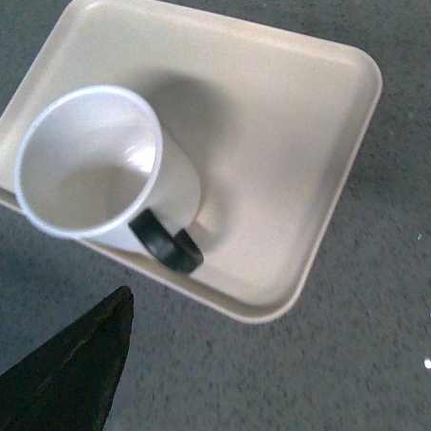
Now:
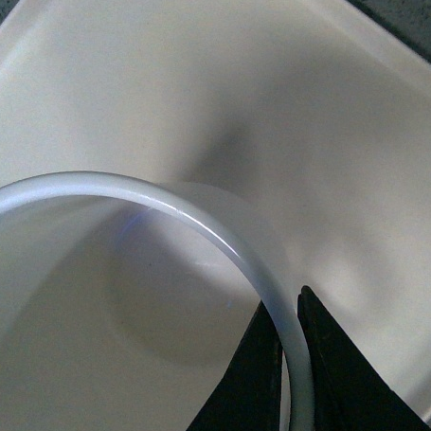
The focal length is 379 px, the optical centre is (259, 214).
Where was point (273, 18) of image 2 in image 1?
[179, 48]
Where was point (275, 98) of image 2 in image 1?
[192, 90]
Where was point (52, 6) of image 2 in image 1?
[45, 85]
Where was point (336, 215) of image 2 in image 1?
[248, 142]
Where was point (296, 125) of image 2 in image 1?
[208, 100]
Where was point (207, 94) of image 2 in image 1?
[150, 101]
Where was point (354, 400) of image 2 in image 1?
on the gripper
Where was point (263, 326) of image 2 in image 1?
on the gripper
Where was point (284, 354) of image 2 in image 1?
on the gripper
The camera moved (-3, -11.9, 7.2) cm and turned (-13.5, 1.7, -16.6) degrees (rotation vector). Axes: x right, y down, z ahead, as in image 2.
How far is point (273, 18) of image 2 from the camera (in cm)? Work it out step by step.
In image 1: (179, 48)
Lens distortion: small
With the camera's turn undone = (179, 48) rotated by (13.5, -1.7, 16.6) degrees = (227, -95)
Shift in y = -95 - 18 = -113 px
Pixels from centre = -95 - 214 = -309 px
Depth = (focal length * move down - pixels from centre * move ahead) / shift = (379 * (-11.9) - (-309) * 7.2) / (-113) = (-4510.1 - (-2224.8)) / (-113) = -2285.3 / (-113) = 20.2 cm
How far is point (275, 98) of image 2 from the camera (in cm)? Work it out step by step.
In image 1: (192, 90)
Lens distortion: small
With the camera's turn undone = (192, 90) rotated by (13.5, -1.7, 16.6) degrees = (229, -37)
Shift in y = -37 - 98 = -135 px
Pixels from centre = -37 - 214 = -251 px
Depth = (focal length * move down - pixels from centre * move ahead) / shift = (379 * (-11.9) - (-251) * 7.2) / (-135) = (-4510.1 - (-1807.2)) / (-135) = -2702.9 / (-135) = 20.0 cm
